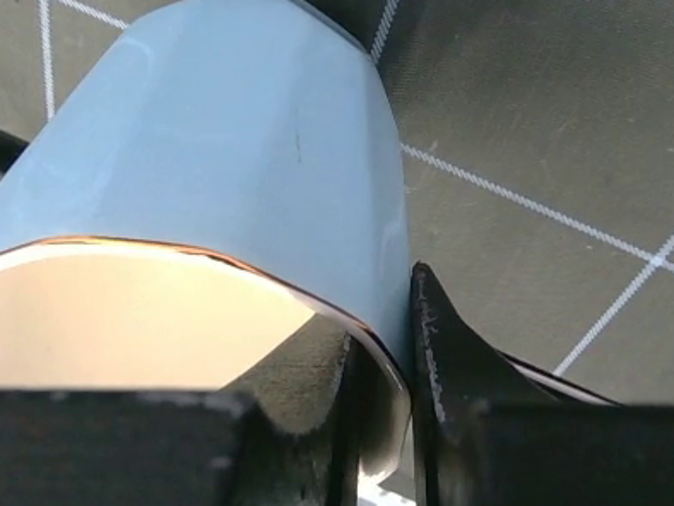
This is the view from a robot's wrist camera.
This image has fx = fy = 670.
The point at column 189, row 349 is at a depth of 15.8 cm.
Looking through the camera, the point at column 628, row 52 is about 16.0 cm away.
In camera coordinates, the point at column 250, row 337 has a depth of 15.9 cm.
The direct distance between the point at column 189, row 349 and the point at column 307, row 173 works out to 6.3 cm.
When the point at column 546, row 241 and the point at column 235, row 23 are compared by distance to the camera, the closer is the point at column 235, row 23.
